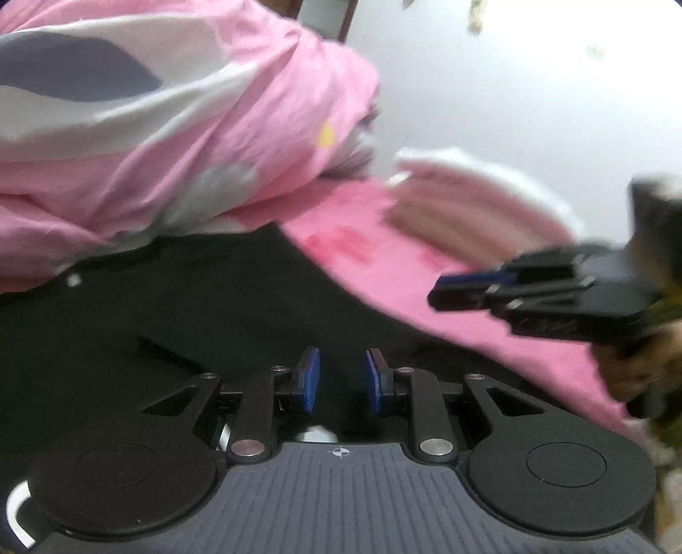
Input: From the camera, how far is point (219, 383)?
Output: about 90 mm
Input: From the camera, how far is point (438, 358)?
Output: about 198 mm
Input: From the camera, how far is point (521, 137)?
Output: about 1079 mm
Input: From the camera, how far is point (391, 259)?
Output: about 346 mm
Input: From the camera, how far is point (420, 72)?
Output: about 1214 mm
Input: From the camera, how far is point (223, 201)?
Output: about 324 mm
